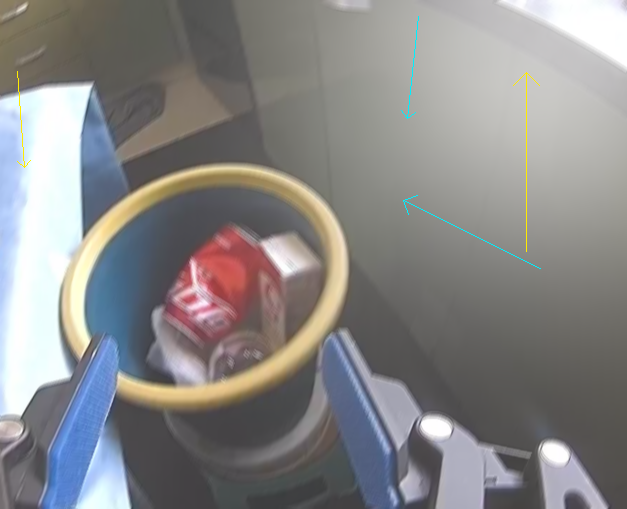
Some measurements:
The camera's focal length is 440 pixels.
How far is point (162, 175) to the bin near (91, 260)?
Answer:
roughly 115.5 cm
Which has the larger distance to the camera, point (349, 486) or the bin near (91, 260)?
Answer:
point (349, 486)
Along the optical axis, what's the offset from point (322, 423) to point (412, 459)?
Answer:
roughly -43.1 cm
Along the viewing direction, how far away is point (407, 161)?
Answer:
roughly 64.6 cm
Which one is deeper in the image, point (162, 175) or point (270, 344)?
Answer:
point (162, 175)
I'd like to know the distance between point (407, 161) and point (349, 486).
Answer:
roughly 57.4 cm
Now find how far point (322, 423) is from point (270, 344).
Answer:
roughly 16.1 cm
